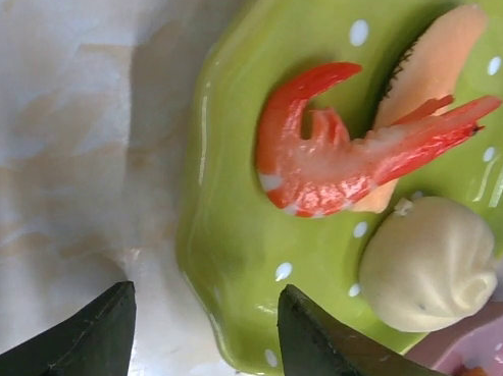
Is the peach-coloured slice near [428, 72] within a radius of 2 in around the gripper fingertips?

no

